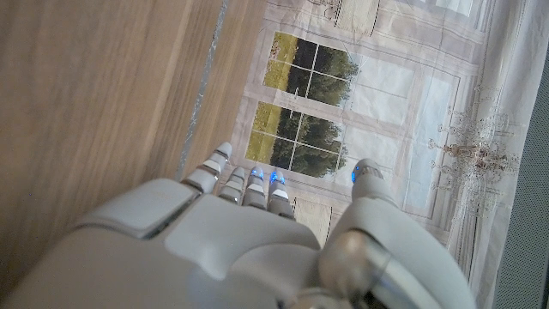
far object the point at (337, 142) vs the point at (169, 88) - The point at (337, 142)
est. distance the point at (337, 142) to the point at (317, 113) - 3.7 inches
the point at (410, 80) distance to camera - 21.4 inches
3D distance between the point at (410, 80) and the point at (331, 184) - 14.1 inches
distance camera to the point at (476, 178) - 21.9 inches
depth to the point at (331, 184) - 20.9 inches
lens-to-point at (317, 113) distance - 21.0 inches
the point at (437, 115) depth - 21.7 inches
